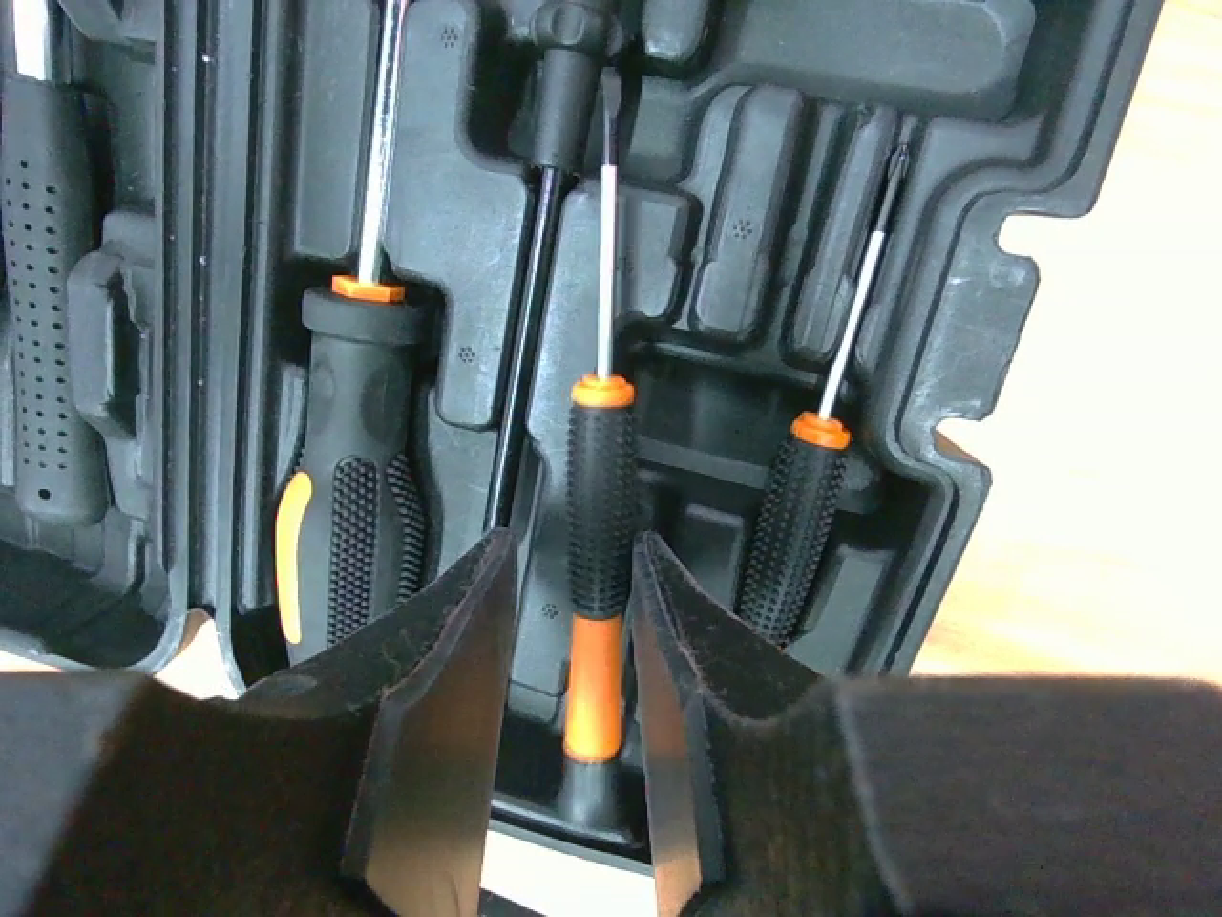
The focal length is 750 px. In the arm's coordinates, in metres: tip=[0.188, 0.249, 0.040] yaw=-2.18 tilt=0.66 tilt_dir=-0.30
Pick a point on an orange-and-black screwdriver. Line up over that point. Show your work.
Orange-and-black screwdriver: at (600, 421)
Where the gripper would land: (573, 551)
Gap right in the image ≈ 0.007 m
Gap up in the image ≈ 0.028 m
Image right, in the arm's axes = (cos(yaw), sin(yaw)) = (cos(-2.18), sin(-2.18)) = (-0.572, -0.820)
Image up, in the arm's axes = (-sin(yaw), cos(yaw)) = (0.820, -0.572)
Move = gap right * image right + gap up * image up = 0.007 * (-0.572, -0.820) + 0.028 * (0.820, -0.572) = (0.019, -0.022) m
Goal = tip + move = (0.188, 0.249) + (0.019, -0.022) = (0.207, 0.227) m
Length of the move = sqrt(0.019^2 + (-0.022)^2) = 0.029 m
Lined up before the move (within 0.02 m)? 0.029 >= 0.02, so no
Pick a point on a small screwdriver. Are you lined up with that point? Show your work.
Small screwdriver: at (808, 467)
Where the gripper would land: (573, 551)
Gap right in the image ≈ 0.045 m
Gap up in the image ≈ 0.019 m
Image right, in the arm's axes = (cos(yaw), sin(yaw)) = (cos(-2.18), sin(-2.18)) = (-0.572, -0.820)
Image up, in the arm's axes = (-sin(yaw), cos(yaw)) = (0.820, -0.572)
Move = gap right * image right + gap up * image up = 0.045 * (-0.572, -0.820) + 0.019 * (0.820, -0.572) = (-0.010, -0.048) m
Goal = tip + move = (0.188, 0.249) + (-0.010, -0.048) = (0.178, 0.201) m
Length of the move = sqrt((-0.010)^2 + (-0.048)^2) = 0.049 m
Lined up (within 0.02 m)? 0.049 >= 0.02, so no
